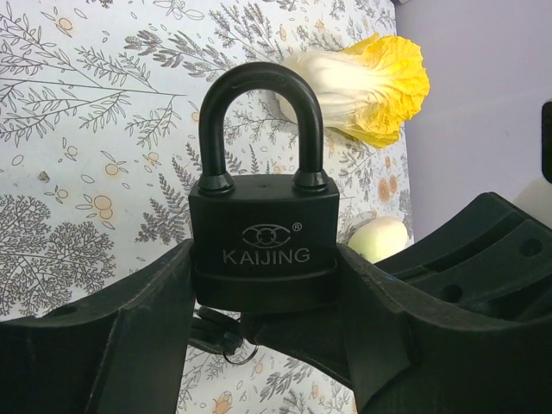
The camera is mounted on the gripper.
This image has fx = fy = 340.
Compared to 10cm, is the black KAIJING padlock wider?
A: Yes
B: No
B
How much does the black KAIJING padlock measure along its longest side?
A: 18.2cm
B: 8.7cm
B
